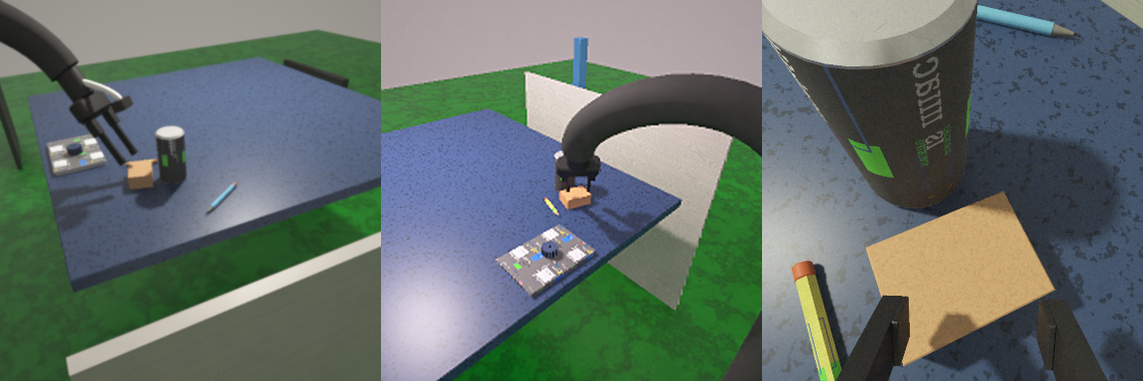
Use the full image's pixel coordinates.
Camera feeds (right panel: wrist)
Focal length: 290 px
(1) In the actual world, the can at (885,85) is how far from the pen at (1022,22)?
Solution: 20 cm
(2) What's the depth to the pen at (1022,22)?
Solution: 24 cm
(3) Along the viewing direction, how far away is the box at (960,272)?
Solution: 14 cm
